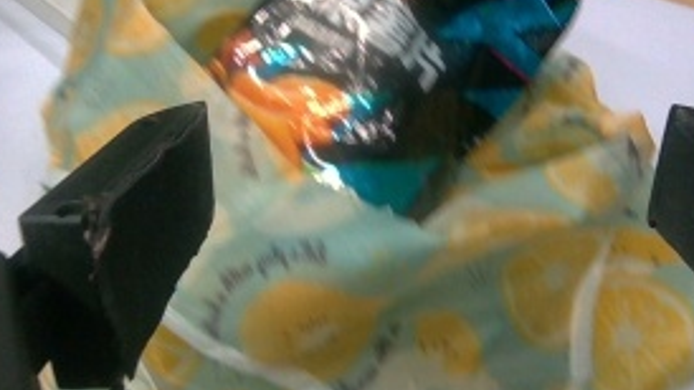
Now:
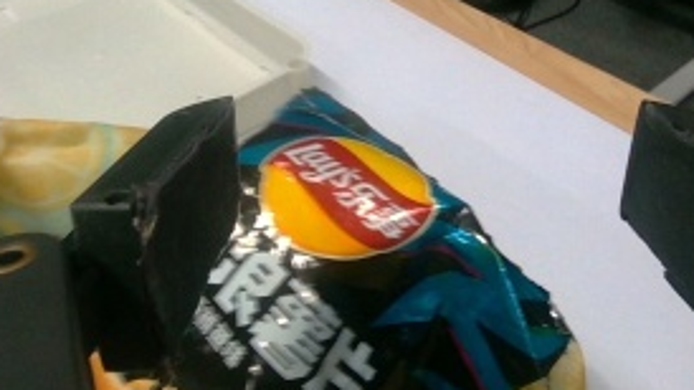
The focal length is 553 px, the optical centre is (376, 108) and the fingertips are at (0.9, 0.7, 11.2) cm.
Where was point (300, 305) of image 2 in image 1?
[390, 5]
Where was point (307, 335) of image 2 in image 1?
[398, 25]
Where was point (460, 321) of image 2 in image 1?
[500, 39]
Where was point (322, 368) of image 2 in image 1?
[411, 52]
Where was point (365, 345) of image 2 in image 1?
[436, 45]
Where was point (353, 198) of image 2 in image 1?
out of view
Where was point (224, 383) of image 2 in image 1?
[342, 64]
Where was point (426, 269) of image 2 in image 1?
out of view
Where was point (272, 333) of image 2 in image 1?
[373, 24]
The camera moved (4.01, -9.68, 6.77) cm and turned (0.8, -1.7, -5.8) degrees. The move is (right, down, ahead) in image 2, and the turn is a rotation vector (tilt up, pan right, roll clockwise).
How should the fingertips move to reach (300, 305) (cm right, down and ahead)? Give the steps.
In image 1: (390, 5)
Lens distortion: small
Without the rotation = (390, 5) rotated by (-0.8, 1.7, 5.8) degrees = (416, 16)
Disparity in y = 16 - 305 = -289 px
Pixels from centre = 16 - 108 = -92 px
Depth = (focal length * move down - pixels from centre * move ahead) / disparity = (553 * (-9.68) - (-92) * 6.77) / (-289) = (-5353.04 - (-622.84)) / (-289) = -4730.2 / (-289) = 16.4 cm
Right of the camera = (x - centre x) * depth / focal length = (300 - 376) * 16.4 / 553 = -2.3 cm
Down from the camera = (y - centre y) * depth / focal length = (305 - 108) * 16.4 / 553 = 5.8 cm
From the fingertips = (right, down, depth) - fingertips = (-2.3, 5.8, 16.4) - (0.9, 0.7, 11.2) = (-3.2, 5.1, 5.2) cm
If I closed now, would that point be between the fingertips? no
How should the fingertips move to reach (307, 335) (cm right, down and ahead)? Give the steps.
In image 1: (398, 25)
Lens distortion: small
Without the rotation = (398, 25) rotated by (-0.8, 1.7, 5.8) degrees = (422, 36)
Disparity in y = 36 - 335 = -299 px
Pixels from centre = 36 - 108 = -72 px
Depth = (focal length * move down - pixels from centre * move ahead) / disparity = (553 * (-9.68) - (-72) * 6.77) / (-299) = (-5353.04 - (-487.44)) / (-299) = -4865.6 / (-299) = 16.3 cm
Right of the camera = (x - centre x) * depth / focal length = (307 - 376) * 16.3 / 553 = -2.0 cm
Down from the camera = (y - centre y) * depth / focal length = (335 - 108) * 16.3 / 553 = 6.7 cm
From the fingertips = (right, down, depth) - fingertips = (-2.0, 6.7, 16.3) - (0.9, 0.7, 11.2) = (-2.9, 6.0, 5.1) cm
If I closed now, would that point be between the fingertips? no
